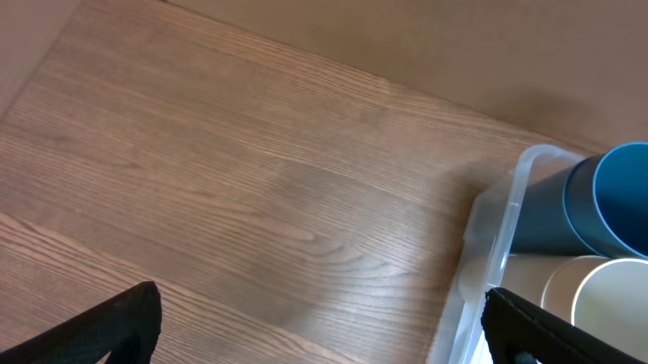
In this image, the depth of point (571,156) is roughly 32.9 cm.
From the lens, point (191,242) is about 42.7 cm away.
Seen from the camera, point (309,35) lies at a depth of 46.5 cm.
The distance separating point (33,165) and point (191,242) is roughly 24.8 cm.
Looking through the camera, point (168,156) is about 45.5 cm away.
